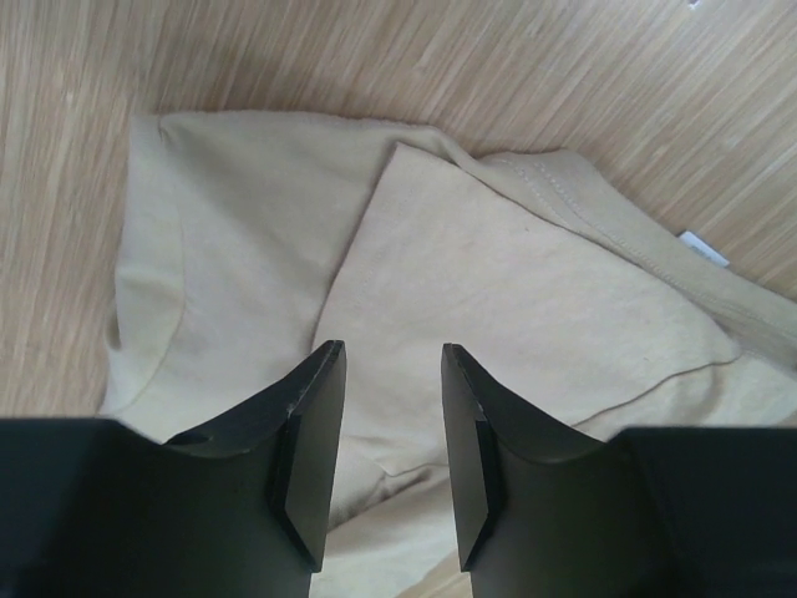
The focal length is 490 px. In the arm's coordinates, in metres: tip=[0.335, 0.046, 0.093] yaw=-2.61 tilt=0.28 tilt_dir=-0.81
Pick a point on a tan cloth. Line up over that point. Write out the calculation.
Tan cloth: at (283, 233)
Where the gripper would land: (407, 233)
Gap right in the picture ~ -0.056 m
Gap up in the picture ~ -0.002 m
Picture right, in the arm's axes = (cos(yaw), sin(yaw)) = (cos(-2.61), sin(-2.61)) = (-0.862, -0.507)
Picture up, in the arm's axes = (-sin(yaw), cos(yaw)) = (0.507, -0.862)
Move = gap right * picture right + gap up * picture up = -0.056 * (-0.862, -0.507) + (-0.002) * (0.507, -0.862) = (0.047, 0.030) m
Goal = tip + move = (0.335, 0.046) + (0.047, 0.030) = (0.382, 0.076) m
Distance to move = sqrt(0.047**2 + 0.030**2) = 0.056 m
Lined up before moving (within 0.02 m)? 0.056 >= 0.02, so no
